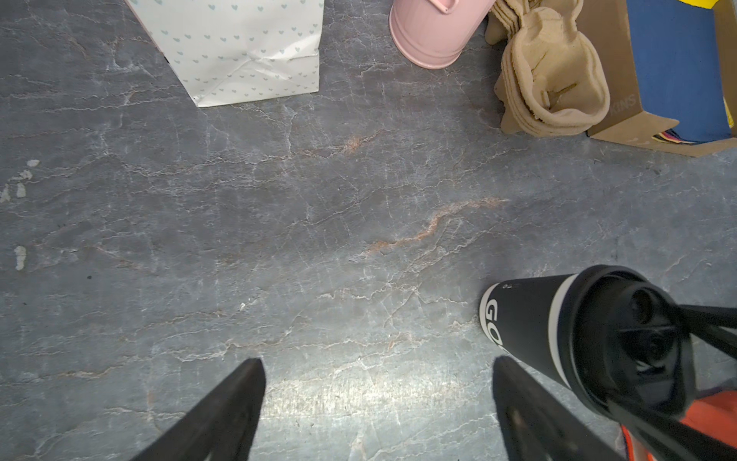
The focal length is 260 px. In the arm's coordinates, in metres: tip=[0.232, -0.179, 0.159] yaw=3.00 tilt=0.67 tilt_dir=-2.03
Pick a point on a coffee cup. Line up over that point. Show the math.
Coffee cup: at (526, 319)
Spot straight below the gripper: (330, 315)
Offset right in the picture ≈ 0.136 m
Offset up in the picture ≈ 0.002 m
Picture right, in the arm's axes = (cos(yaw), sin(yaw)) = (cos(3.00), sin(3.00)) = (-0.990, 0.141)
Picture up, in the arm's axes = (-sin(yaw), cos(yaw)) = (-0.141, -0.990)
Move = offset right × picture right + offset up × picture up = 0.136 × (-0.990, 0.141) + 0.002 × (-0.141, -0.990) = (-0.135, 0.017) m
New position = tip + move = (0.232, -0.179) + (-0.135, 0.017) = (0.097, -0.162) m
Length of the move = √((-0.135)² + 0.017²) = 0.136 m
Lined up to begin with (within 0.02 m)? 0.136 ≥ 0.02, so no
